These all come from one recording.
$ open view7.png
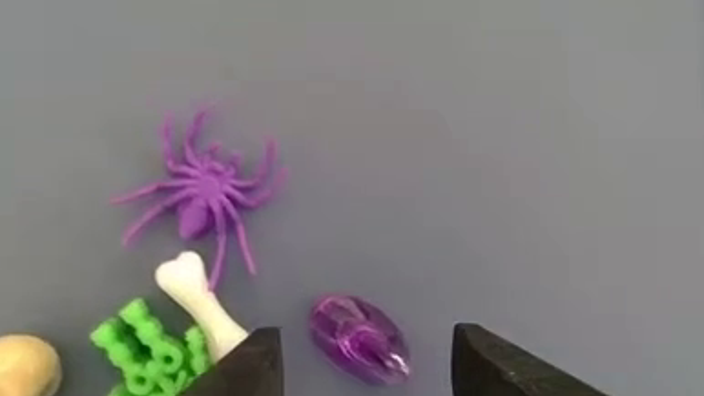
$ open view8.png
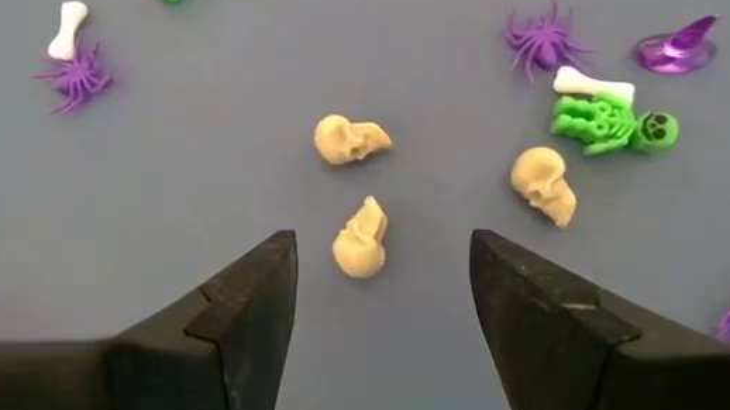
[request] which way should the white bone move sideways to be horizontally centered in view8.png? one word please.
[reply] Left.
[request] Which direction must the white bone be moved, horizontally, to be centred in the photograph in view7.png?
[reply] Right.
